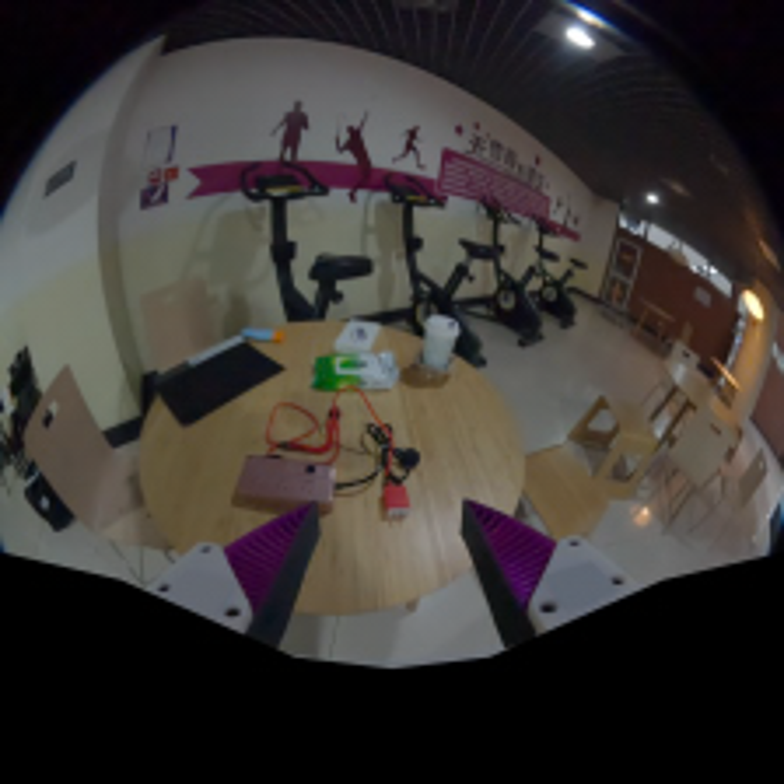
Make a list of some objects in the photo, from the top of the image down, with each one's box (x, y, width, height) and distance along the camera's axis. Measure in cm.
black exercise bike: [242, 161, 132, 161], 119.8 cm
black exercise bike: [385, 175, 109, 193], 227.3 cm
black exercise bike: [469, 196, 73, 150], 321.9 cm
black exercise bike: [525, 214, 63, 115], 398.8 cm
wooden chair: [140, 276, 77, 98], 118.1 cm
white cup: [424, 315, 34, 56], 74.0 cm
white box: [336, 322, 46, 32], 90.2 cm
black mat: [158, 343, 126, 84], 62.5 cm
green wipes pack: [312, 354, 87, 38], 72.5 cm
wooden chair: [567, 396, 91, 101], 127.1 cm
black cable: [336, 424, 84, 66], 54.9 cm
red charger: [385, 483, 25, 35], 47.0 cm

